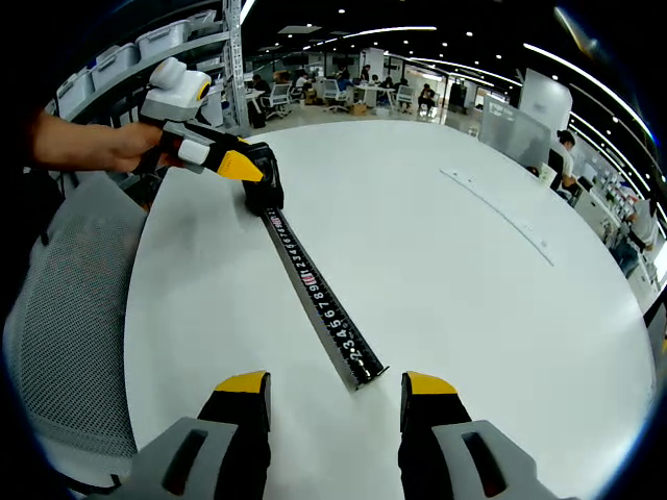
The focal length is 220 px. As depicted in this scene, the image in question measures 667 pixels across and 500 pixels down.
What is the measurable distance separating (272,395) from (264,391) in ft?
0.229

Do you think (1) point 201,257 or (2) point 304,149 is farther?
(2) point 304,149

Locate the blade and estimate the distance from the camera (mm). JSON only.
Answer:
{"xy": [313, 292], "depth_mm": 186}

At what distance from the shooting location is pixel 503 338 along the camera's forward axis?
16.5 cm

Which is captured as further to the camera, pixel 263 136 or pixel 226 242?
pixel 263 136

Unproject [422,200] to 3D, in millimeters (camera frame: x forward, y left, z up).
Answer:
(307, -131, 100)

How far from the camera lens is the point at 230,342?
6.43 inches

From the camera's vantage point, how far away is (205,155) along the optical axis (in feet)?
0.597

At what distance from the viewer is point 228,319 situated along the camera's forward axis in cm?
17.7

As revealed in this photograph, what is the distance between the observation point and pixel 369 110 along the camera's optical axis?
3.844 meters

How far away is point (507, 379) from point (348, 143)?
535 millimetres

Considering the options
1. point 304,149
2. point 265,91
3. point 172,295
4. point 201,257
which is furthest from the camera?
point 265,91

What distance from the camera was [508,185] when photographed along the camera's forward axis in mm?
399

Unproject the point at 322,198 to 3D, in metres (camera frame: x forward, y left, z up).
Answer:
(0.299, 0.019, 0.095)

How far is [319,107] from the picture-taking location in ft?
13.280

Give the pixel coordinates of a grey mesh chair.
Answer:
(63,344)

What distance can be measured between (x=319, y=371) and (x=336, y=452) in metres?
0.065

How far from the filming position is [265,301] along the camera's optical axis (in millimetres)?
191

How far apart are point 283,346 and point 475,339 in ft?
0.559
